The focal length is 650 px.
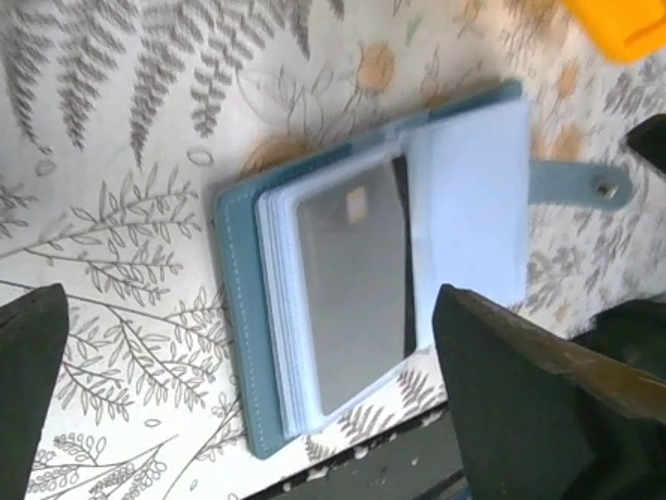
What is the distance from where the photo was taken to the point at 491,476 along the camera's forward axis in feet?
0.395

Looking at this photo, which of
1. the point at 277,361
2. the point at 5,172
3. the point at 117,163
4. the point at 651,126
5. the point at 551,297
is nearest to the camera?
the point at 5,172

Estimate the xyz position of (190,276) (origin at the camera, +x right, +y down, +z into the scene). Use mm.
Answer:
(-44, 8, 194)

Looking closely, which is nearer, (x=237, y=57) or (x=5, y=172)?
(x=5, y=172)

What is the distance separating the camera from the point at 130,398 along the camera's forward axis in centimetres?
19.1

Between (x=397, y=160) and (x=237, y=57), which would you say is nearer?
(x=237, y=57)

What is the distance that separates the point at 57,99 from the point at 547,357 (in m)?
0.124

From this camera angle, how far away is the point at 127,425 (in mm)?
192

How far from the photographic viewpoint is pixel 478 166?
0.267 metres

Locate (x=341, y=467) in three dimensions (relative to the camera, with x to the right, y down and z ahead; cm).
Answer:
(0.3, 9.1, 27.6)

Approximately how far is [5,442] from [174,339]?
0.293 ft

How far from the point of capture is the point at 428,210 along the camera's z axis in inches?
9.99

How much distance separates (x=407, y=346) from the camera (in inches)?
10.39

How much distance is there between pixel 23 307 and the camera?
4.68 inches

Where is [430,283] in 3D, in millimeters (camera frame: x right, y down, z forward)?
(39, 13, 269)

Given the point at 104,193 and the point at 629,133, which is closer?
the point at 104,193

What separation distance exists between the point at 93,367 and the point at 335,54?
125mm

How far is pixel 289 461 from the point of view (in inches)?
9.87

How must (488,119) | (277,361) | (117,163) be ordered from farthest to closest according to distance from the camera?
(488,119)
(277,361)
(117,163)

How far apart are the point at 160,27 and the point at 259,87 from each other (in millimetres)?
38

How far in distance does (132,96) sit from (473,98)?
0.151 metres

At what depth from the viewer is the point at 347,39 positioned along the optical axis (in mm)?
214

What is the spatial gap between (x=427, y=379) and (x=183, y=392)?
0.446ft
